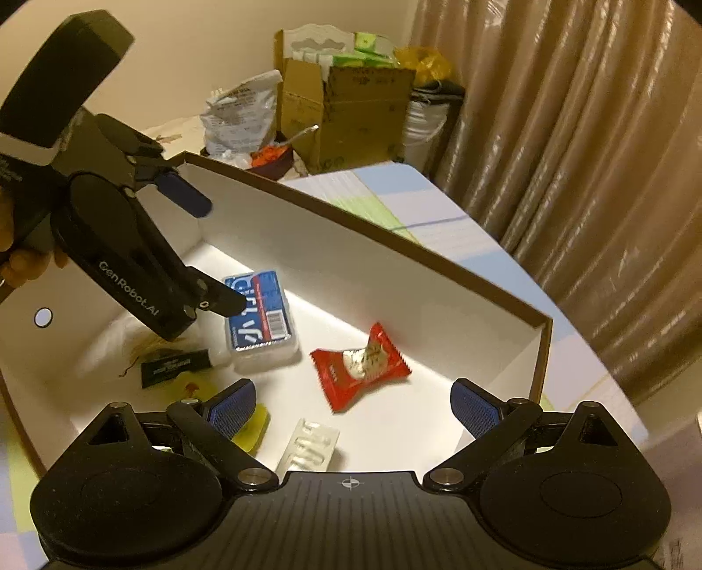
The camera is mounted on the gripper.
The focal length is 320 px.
Which lies at the greater depth: the spot at pixel (370, 103) or the spot at pixel (553, 312)? Answer: spot at pixel (370, 103)
I want to know how far the spot at pixel (354, 233) is from the spot at pixel (553, 312). In cm, please. Digits only. Answer: 27.3
The spot at pixel (168, 136) to the spot at pixel (395, 407), how far (cm)? Digits only. Answer: 141.9
Which one is more distant from the lens: the spot at pixel (168, 136) or the spot at pixel (395, 407)? Answer: spot at pixel (168, 136)
